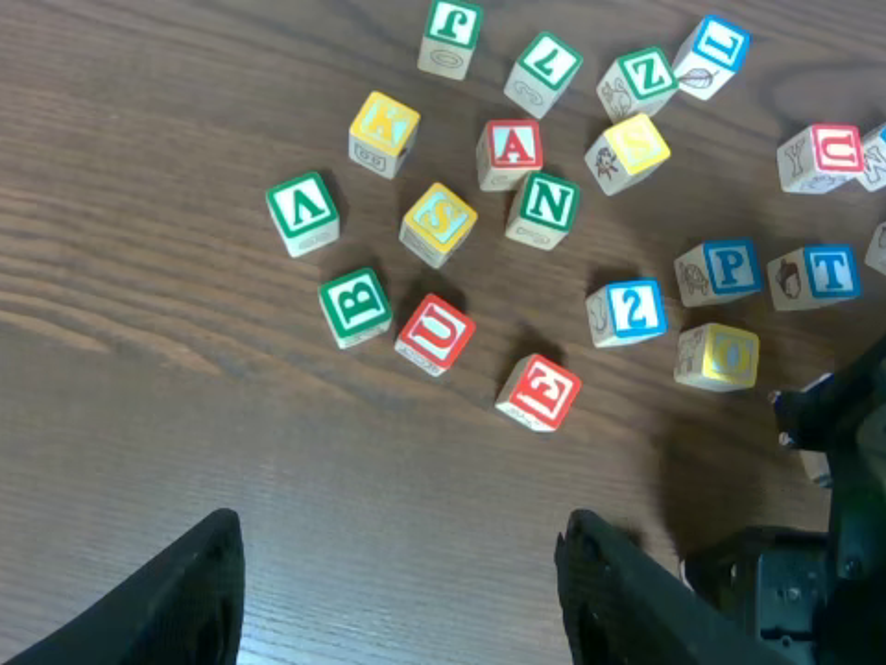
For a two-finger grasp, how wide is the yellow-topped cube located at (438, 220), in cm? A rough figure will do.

4cm

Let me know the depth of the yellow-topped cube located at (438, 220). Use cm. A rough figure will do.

32cm

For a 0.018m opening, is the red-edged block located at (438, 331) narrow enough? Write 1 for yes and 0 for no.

0

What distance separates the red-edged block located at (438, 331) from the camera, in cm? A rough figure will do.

31cm

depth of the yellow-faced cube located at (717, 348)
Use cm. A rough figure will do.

32cm

